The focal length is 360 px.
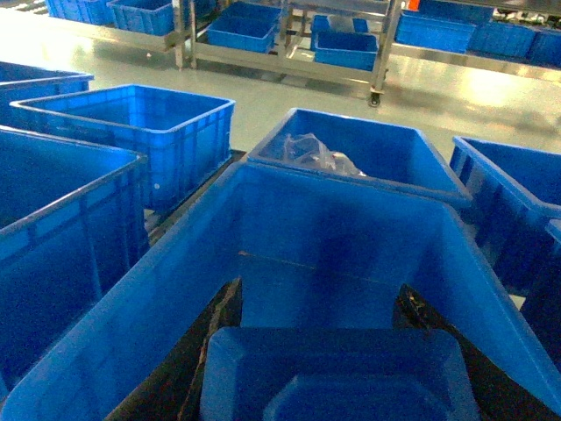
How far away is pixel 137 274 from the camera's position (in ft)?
0.882

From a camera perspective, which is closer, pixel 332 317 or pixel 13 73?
pixel 332 317

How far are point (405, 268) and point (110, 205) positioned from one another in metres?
0.424

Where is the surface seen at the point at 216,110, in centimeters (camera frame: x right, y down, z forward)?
(-16.7, -25.9, 84.1)

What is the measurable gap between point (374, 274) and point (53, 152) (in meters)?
0.521

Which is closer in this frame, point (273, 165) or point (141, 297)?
point (141, 297)

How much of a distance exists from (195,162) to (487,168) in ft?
1.943

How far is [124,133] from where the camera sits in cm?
61.7

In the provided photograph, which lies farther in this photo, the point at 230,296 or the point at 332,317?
the point at 332,317

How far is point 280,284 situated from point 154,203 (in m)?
0.308

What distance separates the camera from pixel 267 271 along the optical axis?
21.80 inches

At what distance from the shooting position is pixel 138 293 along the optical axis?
0.860 feet

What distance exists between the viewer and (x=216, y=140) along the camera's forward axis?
889mm

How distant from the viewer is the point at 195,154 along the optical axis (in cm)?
76.3

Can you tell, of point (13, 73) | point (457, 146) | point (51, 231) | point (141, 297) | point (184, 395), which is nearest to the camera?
point (184, 395)

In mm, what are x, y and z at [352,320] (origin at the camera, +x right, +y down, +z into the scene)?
(90, 140, 489)

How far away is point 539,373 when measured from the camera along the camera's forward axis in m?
0.245

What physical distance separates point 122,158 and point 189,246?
9.26 inches

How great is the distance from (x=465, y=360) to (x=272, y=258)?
20.37 inches

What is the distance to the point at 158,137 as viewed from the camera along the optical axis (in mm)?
612

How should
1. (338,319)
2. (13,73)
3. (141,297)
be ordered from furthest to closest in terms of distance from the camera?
(13,73)
(338,319)
(141,297)

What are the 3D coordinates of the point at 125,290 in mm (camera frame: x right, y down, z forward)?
(-115, 51, 252)

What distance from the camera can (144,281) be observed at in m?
0.269
